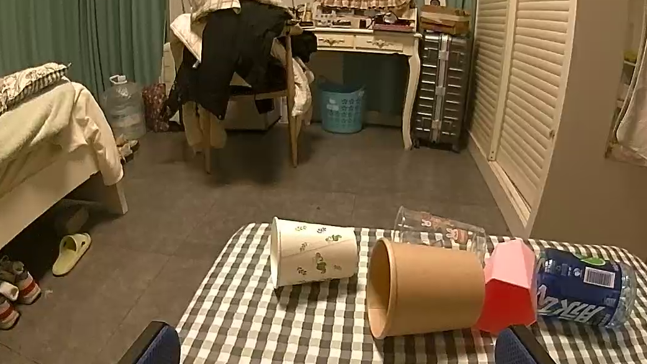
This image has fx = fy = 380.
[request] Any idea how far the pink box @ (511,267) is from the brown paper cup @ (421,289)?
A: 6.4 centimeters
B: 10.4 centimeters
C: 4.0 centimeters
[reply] B
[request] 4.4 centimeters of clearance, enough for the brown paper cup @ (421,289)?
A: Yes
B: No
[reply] B
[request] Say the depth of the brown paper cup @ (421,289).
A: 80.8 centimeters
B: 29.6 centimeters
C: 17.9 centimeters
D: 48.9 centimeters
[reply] B
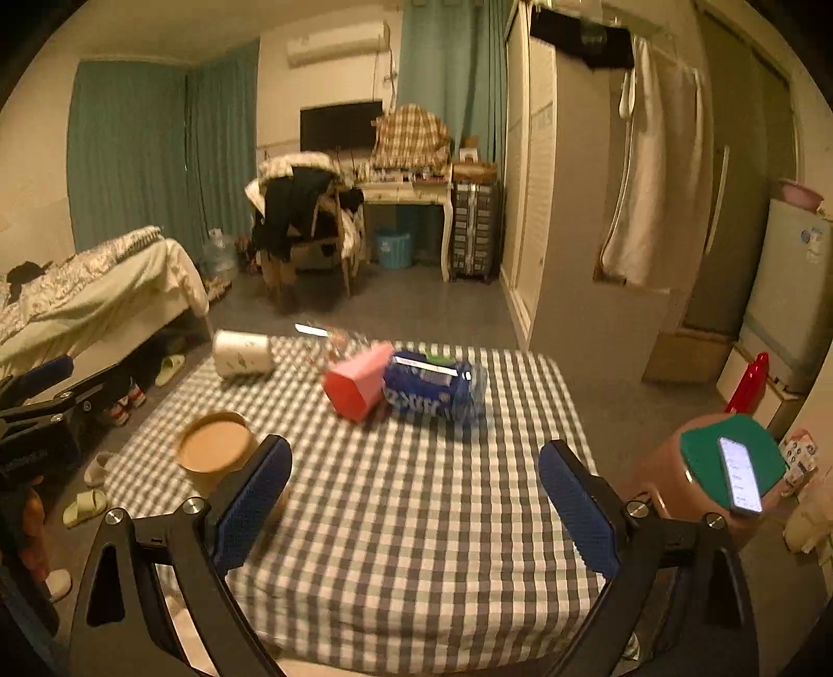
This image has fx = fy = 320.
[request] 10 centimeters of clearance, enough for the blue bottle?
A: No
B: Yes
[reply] B
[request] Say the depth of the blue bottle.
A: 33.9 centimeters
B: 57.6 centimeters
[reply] A
